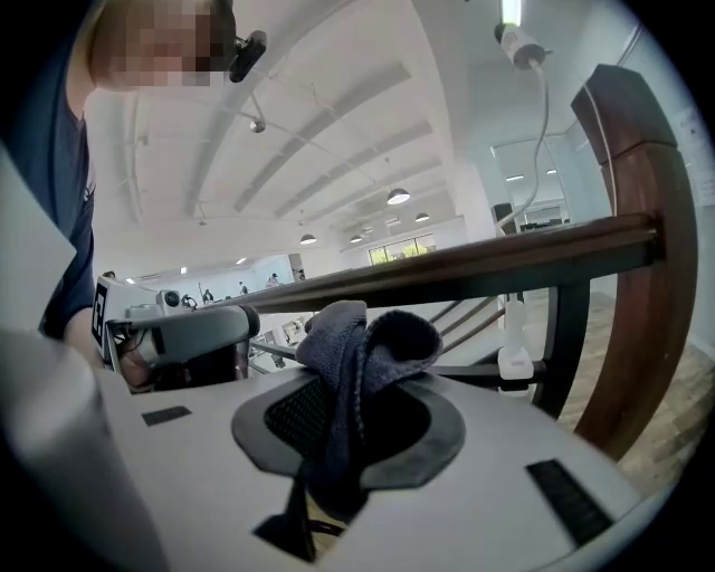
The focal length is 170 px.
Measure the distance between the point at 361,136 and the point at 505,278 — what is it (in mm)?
4070

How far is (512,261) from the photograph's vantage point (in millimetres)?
159

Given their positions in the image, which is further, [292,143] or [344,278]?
[292,143]

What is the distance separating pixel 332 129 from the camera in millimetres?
2515

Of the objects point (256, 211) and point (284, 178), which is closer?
point (284, 178)

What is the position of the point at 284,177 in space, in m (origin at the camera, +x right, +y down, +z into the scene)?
(-1.781, -2.652, 3.625)

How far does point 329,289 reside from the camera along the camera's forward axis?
0.336m

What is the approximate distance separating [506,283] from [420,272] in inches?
4.63

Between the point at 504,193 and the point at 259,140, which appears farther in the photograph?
the point at 259,140

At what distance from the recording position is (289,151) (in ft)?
9.482

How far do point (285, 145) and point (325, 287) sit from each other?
13.084 ft

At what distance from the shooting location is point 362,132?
2.733m

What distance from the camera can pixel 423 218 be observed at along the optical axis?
5.566 m

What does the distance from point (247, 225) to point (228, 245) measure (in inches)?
34.80

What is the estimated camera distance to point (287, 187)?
410.3 cm

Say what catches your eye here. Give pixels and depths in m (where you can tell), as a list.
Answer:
- dark cloth (359, 341)
- handrail (482, 263): 0.188 m

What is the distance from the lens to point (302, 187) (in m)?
4.312

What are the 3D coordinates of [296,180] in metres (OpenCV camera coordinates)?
(-1.563, -2.721, 3.928)
